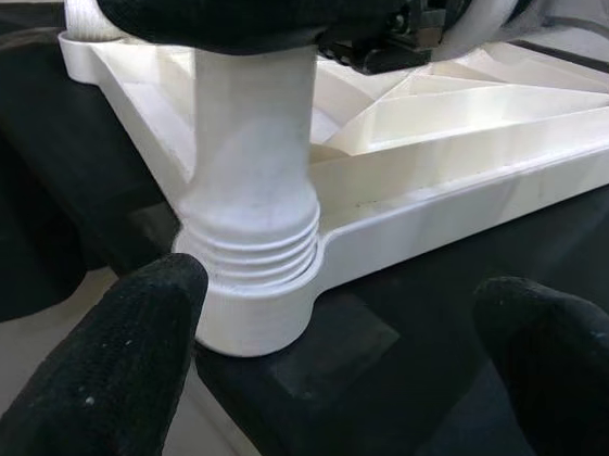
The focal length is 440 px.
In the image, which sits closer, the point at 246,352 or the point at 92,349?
the point at 92,349

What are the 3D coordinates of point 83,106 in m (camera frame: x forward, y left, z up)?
(0.364, 0.183, 0.100)

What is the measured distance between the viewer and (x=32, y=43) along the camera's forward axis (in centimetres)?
45.6

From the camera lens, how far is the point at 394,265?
0.25 m

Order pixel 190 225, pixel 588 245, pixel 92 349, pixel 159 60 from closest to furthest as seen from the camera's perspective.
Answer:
pixel 92 349 → pixel 190 225 → pixel 588 245 → pixel 159 60

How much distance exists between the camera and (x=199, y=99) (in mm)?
134

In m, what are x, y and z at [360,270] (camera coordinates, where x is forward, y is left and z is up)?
(0.230, -0.029, -0.022)

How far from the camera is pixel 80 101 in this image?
371 mm

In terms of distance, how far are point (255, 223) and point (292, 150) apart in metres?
0.03

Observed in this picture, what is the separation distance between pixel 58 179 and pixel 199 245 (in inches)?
6.87

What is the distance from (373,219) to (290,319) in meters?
0.06

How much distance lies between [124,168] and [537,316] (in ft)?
0.93

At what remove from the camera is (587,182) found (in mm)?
337

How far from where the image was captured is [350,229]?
0.679 ft

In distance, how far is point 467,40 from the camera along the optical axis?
0.438 feet

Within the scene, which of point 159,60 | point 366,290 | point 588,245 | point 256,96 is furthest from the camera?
point 159,60

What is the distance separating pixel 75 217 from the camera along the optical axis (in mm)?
265

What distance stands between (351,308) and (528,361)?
5.53 inches

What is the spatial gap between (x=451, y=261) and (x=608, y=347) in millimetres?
196

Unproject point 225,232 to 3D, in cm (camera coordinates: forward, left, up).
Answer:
(15.4, 2.8, -0.2)

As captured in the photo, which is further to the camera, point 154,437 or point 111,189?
point 111,189

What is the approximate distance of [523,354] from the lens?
3.26 inches
